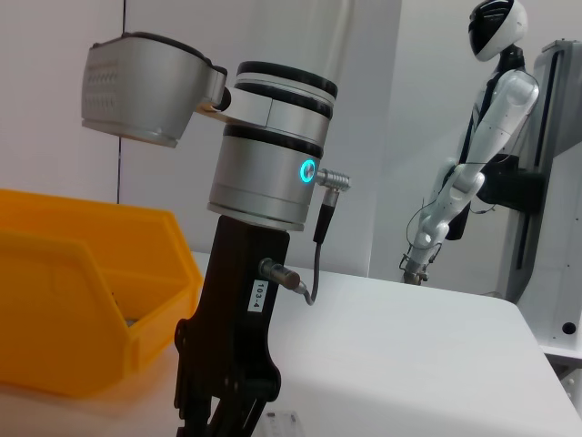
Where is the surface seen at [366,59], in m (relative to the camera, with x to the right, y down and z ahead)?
(0.112, -0.221, 0.762)

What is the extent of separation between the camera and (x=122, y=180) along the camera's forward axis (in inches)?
34.14

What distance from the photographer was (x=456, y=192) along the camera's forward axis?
1841 mm

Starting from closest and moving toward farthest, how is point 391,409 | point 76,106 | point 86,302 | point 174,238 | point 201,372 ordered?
point 201,372 < point 86,302 < point 391,409 < point 174,238 < point 76,106

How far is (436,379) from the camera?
1.592ft

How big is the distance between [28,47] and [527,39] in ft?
7.222

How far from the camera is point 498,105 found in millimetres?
1762

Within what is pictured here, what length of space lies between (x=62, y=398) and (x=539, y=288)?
179.9cm

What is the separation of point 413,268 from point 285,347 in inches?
61.70

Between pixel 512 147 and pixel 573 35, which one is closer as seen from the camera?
pixel 512 147

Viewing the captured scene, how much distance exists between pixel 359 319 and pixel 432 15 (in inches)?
77.04

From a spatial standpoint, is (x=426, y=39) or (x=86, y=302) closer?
(x=86, y=302)

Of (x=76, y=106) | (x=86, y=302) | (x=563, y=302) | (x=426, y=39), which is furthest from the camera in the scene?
(x=426, y=39)

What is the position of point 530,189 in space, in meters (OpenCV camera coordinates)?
(0.824, -0.105, 1.877)

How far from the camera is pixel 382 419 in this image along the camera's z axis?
1.345 feet

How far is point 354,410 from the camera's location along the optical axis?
1.372 ft

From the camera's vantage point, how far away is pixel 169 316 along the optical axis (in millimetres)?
427

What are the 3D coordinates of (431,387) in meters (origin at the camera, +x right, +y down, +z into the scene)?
(0.123, 0.140, 0.468)

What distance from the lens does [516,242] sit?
6.418 ft

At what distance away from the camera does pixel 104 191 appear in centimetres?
83.2

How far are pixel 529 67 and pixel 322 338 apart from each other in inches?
83.92

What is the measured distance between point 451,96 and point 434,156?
246 mm

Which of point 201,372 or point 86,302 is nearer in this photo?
point 201,372
